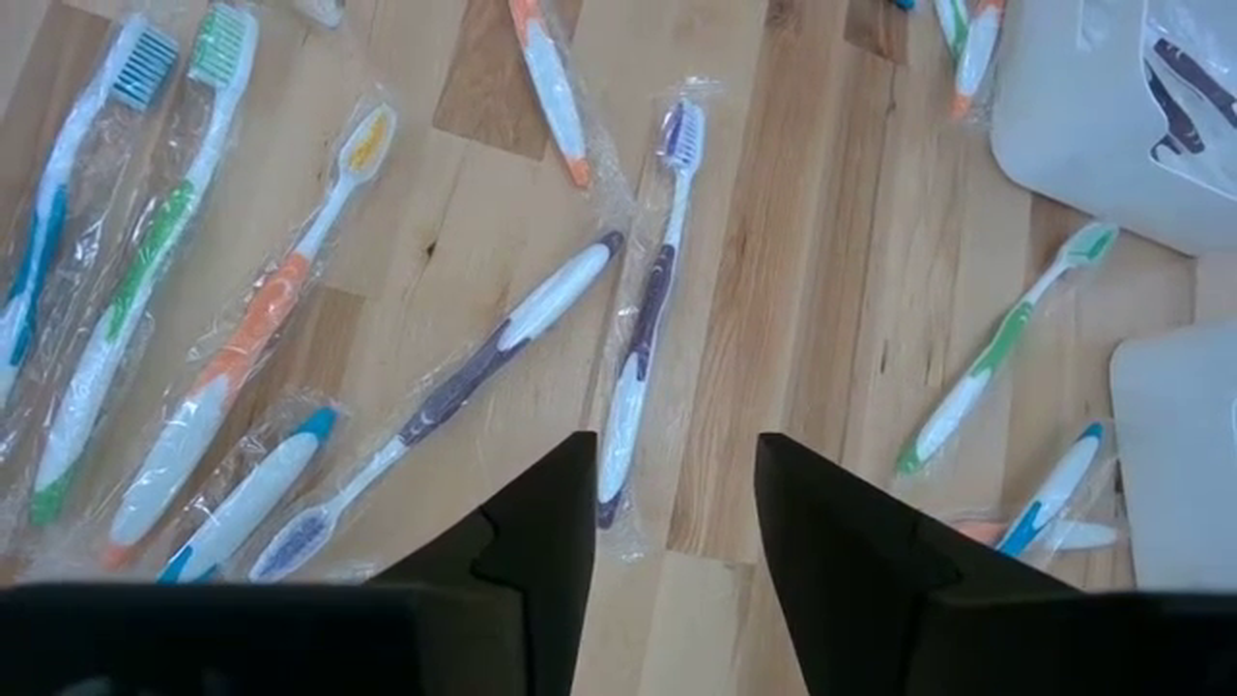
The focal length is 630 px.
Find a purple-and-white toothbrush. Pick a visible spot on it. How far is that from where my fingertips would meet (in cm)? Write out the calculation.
Where the fingertips would meet: pixel (678, 458), depth ~ 10.9 cm
Purple-and-white toothbrush: pixel (685, 122), depth ~ 27.6 cm
Forward = object depth - fingertip depth = 27.6 - 10.9 = 16.7 cm
Right of the fingertips ~ 1.9 cm
Down from the fingertips ~ -11.9 cm
Straight-line distance = sqrt(forward**2 + right**2 + down**2) = sqrt(16.7**2 + 1.9**2 + (-11.9)**2) = 20.6 cm
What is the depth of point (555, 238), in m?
0.26
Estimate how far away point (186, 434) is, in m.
0.21
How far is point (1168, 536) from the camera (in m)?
0.32
